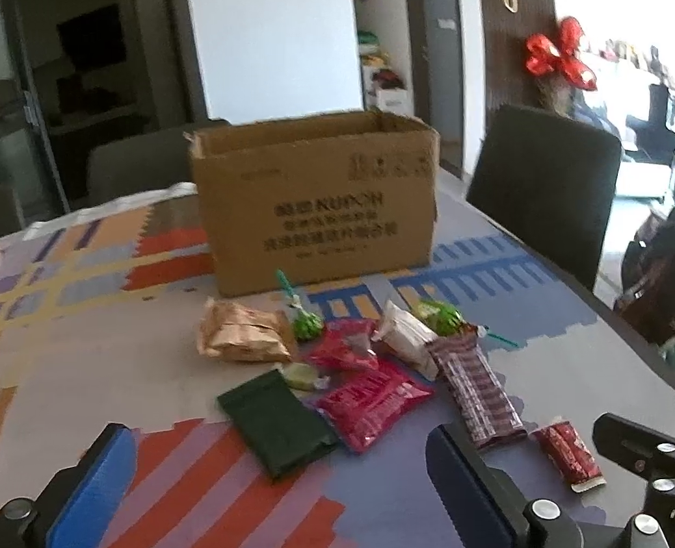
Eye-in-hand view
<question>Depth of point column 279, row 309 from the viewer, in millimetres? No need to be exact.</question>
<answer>Approx. 381 mm.</answer>
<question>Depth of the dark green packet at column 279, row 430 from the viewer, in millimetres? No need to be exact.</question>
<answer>Approx. 248 mm.</answer>
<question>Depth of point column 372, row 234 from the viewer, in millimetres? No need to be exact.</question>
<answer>Approx. 397 mm.</answer>
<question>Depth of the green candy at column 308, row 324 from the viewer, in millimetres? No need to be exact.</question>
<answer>Approx. 327 mm.</answer>
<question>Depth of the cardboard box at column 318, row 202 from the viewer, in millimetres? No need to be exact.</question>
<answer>Approx. 364 mm.</answer>
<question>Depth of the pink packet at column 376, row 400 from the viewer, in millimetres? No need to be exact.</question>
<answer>Approx. 259 mm.</answer>
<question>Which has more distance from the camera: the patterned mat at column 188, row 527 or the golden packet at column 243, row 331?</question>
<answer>The golden packet.</answer>
